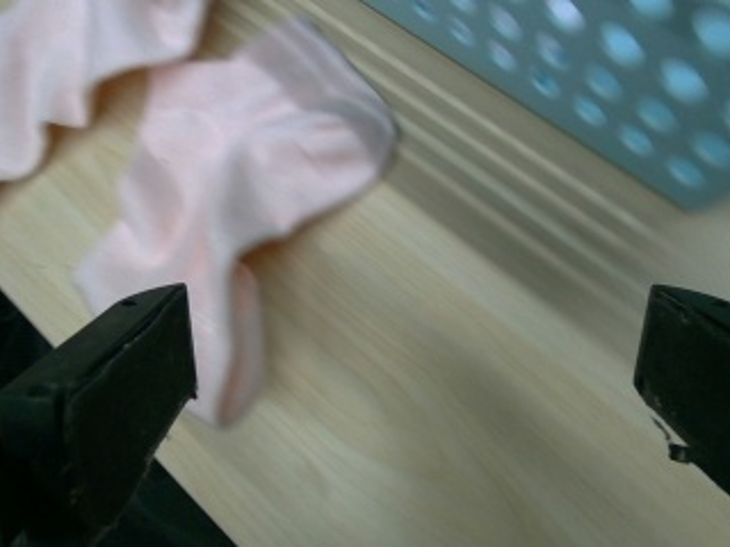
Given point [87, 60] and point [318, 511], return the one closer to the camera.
point [318, 511]
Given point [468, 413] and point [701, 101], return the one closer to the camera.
point [701, 101]
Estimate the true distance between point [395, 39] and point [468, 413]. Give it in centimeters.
13.4 centimetres
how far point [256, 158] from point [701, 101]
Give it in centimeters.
13.7 centimetres
